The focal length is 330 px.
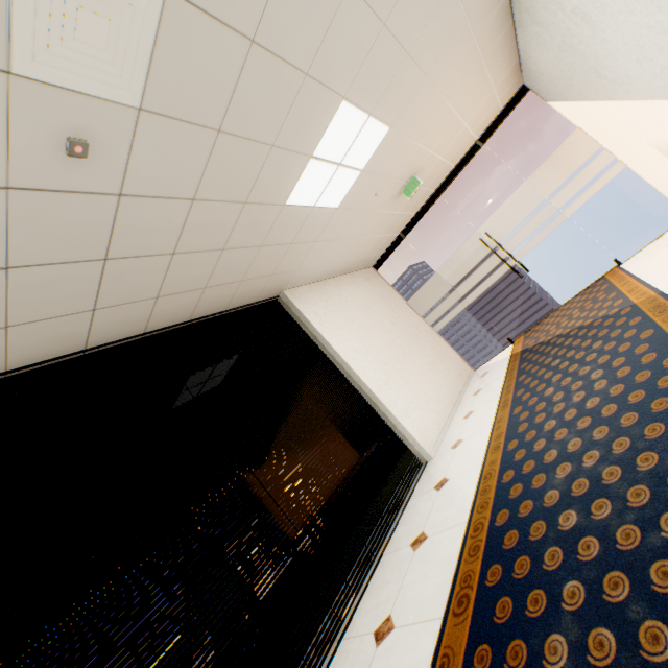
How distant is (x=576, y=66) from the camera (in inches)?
131

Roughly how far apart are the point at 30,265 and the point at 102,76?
1.11 m

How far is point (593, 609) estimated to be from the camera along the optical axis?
1.32 metres

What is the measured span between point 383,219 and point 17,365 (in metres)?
4.79

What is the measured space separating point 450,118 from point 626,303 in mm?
3016

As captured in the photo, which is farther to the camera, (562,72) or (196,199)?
(562,72)

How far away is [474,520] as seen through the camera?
2.43 meters

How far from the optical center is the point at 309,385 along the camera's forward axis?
4074 millimetres

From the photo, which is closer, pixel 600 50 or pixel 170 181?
pixel 170 181

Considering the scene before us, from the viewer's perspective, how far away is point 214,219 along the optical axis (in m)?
2.65

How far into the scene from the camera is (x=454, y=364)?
639 centimetres

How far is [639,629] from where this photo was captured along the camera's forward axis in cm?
115

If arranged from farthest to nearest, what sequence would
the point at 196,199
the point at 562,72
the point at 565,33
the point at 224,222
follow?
the point at 562,72 > the point at 565,33 > the point at 224,222 > the point at 196,199

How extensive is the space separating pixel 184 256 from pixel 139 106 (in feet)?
3.99

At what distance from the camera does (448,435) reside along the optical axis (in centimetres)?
453

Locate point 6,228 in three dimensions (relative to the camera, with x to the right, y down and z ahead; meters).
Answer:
(-1.63, -0.53, 1.66)

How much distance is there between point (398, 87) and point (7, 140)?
2.88m

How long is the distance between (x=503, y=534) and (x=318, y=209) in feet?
10.9

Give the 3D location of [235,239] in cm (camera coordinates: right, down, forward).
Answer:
(-90, -86, 305)

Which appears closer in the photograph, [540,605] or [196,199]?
[540,605]

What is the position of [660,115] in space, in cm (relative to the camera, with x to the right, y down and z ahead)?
(288, -193, 295)

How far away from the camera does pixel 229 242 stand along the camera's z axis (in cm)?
302

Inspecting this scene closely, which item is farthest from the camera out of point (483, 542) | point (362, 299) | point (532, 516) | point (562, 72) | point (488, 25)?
point (362, 299)
